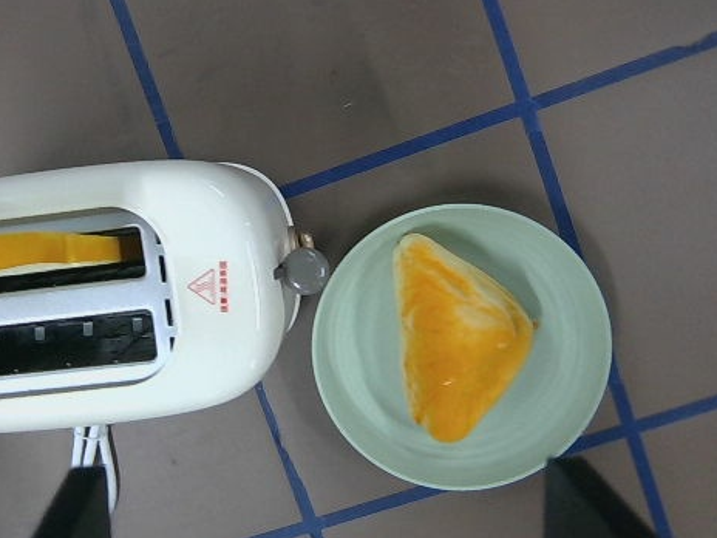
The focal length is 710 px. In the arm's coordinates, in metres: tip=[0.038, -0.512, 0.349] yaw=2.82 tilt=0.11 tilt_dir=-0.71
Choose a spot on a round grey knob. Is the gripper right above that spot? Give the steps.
Round grey knob: at (305, 271)
Going straight down, the gripper lands at: (336, 276)
Error right in the image ≈ -0.015 m
Error up in the image ≈ 0.019 m
Image right, in the arm's axes = (cos(yaw), sin(yaw)) = (cos(2.82), sin(2.82)) = (-0.949, 0.316)
Image up, in the arm's axes = (-sin(yaw), cos(yaw)) = (-0.316, -0.949)
Move = error right * image right + error up * image up = -0.015 * (-0.949, 0.316) + 0.019 * (-0.316, -0.949) = (0.008, -0.023) m
New position = tip + move = (0.038, -0.512) + (0.008, -0.023) = (0.046, -0.535) m
Distance to move = sqrt(0.008^2 + (-0.023)^2) = 0.024 m
Lined up (within 0.02 m)? 0.024 >= 0.02, so no
